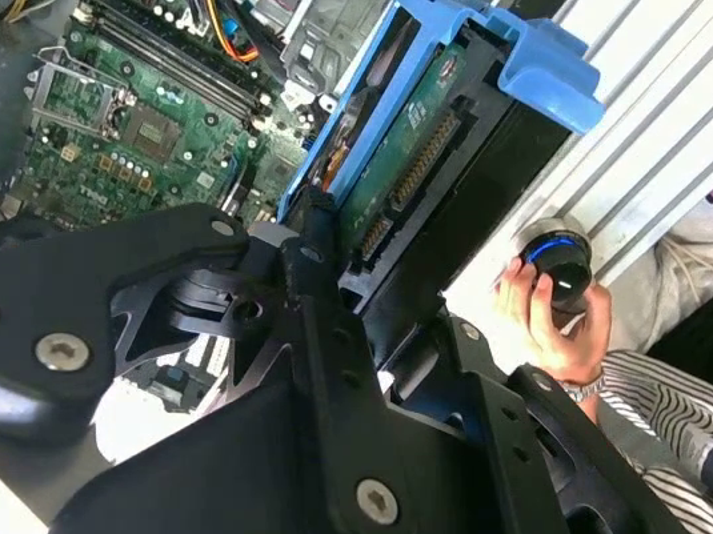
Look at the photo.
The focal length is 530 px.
**Question:** Does the spot at pixel (416,141) sit beyond the 29 cm mark from the camera?
**Answer:** No.

**Question:** Kindly provide the distance between the spot at pixel (416,141) and the surface at (655,302). Measure in cm.
**Answer:** 79.7 cm.

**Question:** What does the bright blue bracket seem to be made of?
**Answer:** Plastic

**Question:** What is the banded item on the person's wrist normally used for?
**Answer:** Telling the time or decoration

**Question:** Looking at this photo, what's the depth of the surface at (675,133)? Measure in cm.
**Answer:** 46.4 cm.

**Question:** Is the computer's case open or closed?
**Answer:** The case is open, with the circuit boards inside showing.

**Question:** How much farther away does the surface at (505,32) sit than the surface at (301,433)? Measure in cm.
**Answer:** 4.2 cm.

